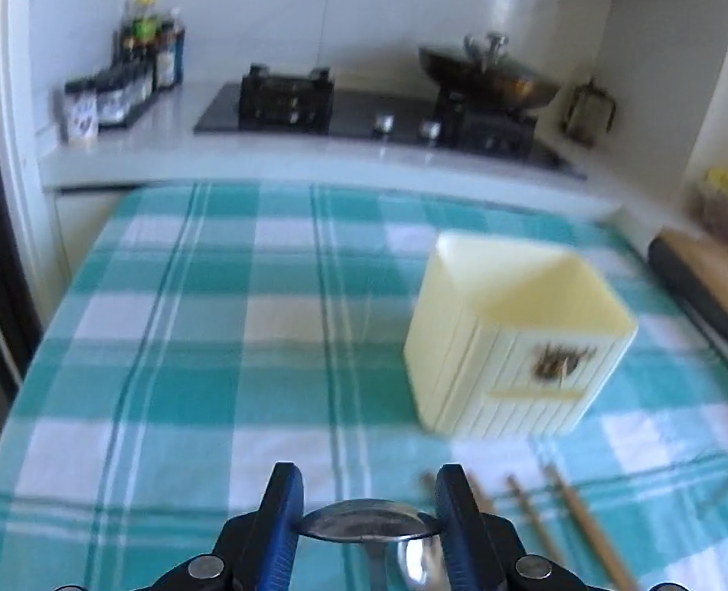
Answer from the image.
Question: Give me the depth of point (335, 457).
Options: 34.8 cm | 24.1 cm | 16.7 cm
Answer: 34.8 cm

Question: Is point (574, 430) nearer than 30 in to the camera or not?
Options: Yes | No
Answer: Yes

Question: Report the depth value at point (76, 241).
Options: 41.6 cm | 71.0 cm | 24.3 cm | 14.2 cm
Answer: 71.0 cm

